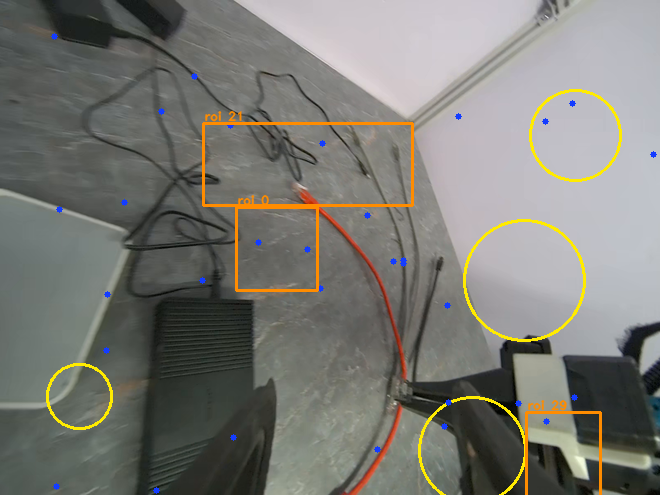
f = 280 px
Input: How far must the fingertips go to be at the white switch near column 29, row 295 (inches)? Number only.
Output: 7.5
